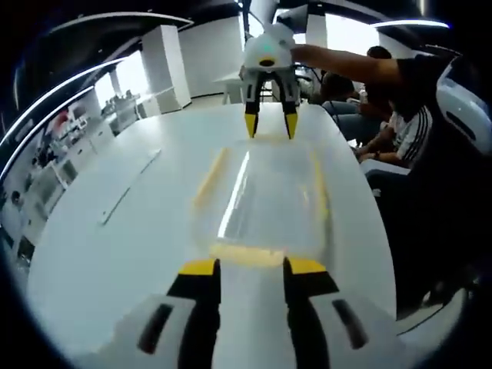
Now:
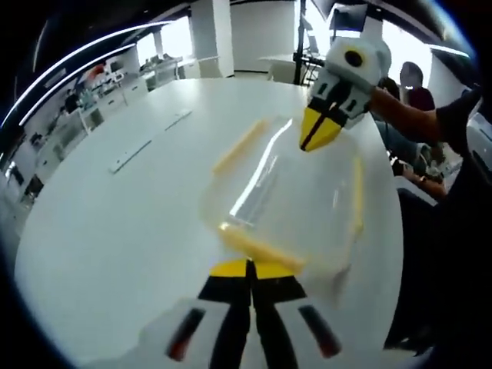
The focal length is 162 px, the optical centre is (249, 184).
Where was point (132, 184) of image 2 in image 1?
[124, 230]
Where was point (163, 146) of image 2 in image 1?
[142, 190]
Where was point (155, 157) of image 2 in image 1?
[138, 201]
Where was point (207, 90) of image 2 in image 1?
[169, 126]
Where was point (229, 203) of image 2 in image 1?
[215, 227]
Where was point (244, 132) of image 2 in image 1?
[212, 161]
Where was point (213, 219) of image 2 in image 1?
[204, 243]
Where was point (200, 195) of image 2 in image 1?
[188, 227]
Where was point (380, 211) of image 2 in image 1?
[352, 198]
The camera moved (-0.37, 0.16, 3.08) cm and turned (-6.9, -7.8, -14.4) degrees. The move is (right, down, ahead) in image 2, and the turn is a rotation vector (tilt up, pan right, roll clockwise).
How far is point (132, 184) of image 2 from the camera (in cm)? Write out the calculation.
Same point in image 1: (124, 230)
Lens distortion: too large to triangulate
Depth by eye ≈ 25.8 cm
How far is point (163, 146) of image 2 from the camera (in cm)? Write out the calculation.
Same point in image 1: (142, 190)
Lens distortion: too large to triangulate
Depth by eye ≈ 33.1 cm
